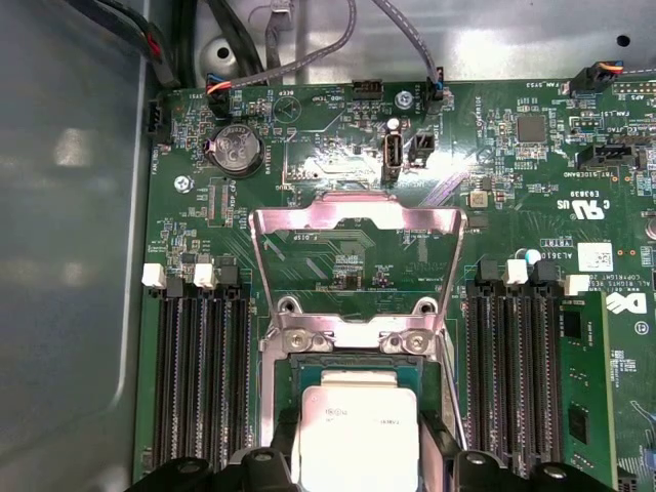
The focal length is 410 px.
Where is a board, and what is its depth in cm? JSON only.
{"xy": [356, 271], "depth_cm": 16.6}
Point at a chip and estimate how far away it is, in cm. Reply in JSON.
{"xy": [531, 127], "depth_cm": 16.7}
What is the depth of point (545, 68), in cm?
18.4
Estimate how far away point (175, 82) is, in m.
0.175
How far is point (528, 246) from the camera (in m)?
0.162
